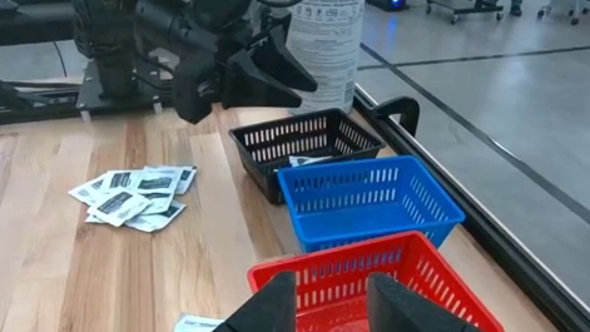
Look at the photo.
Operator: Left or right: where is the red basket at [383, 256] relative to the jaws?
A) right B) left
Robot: A) right
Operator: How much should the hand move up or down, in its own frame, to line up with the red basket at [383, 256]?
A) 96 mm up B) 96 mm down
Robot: B) 96 mm down
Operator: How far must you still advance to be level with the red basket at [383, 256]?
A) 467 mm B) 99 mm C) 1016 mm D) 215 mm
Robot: D) 215 mm
